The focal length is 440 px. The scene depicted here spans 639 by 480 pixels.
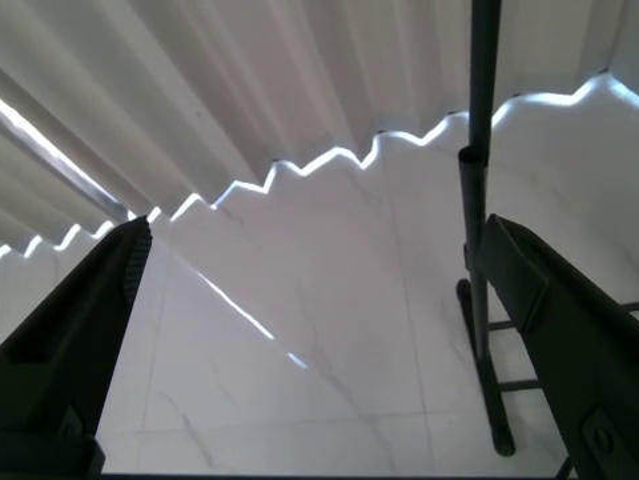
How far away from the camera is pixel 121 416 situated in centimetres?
118.0

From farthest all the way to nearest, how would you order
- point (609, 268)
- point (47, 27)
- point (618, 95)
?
point (618, 95)
point (609, 268)
point (47, 27)

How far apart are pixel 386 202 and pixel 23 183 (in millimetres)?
1142

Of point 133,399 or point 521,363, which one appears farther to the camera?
point 133,399

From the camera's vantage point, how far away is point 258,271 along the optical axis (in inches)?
50.47

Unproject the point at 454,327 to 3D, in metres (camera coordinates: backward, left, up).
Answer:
(-1.068, -0.321, -0.210)

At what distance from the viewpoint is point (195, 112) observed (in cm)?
113.5

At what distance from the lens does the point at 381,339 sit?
3.608 feet

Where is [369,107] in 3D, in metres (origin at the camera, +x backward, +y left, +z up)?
(-1.258, -0.139, 0.379)

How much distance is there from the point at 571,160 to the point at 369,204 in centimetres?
54.4

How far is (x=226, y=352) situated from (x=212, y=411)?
157 mm

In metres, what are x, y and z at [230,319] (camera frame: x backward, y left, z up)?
(-1.232, 0.258, -0.230)

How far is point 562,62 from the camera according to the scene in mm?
1174

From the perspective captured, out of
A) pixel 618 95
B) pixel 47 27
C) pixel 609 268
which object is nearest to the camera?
pixel 47 27

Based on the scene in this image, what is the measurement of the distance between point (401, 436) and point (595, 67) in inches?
42.21

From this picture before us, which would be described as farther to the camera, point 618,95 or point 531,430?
point 618,95

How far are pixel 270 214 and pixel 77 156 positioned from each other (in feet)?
1.994

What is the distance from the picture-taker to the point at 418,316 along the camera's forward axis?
1.101m

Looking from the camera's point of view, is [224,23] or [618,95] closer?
[224,23]

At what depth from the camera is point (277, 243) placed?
4.299ft

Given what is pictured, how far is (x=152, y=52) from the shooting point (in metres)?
0.970

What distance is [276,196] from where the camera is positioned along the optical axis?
1389 mm

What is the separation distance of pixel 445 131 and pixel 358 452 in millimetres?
926
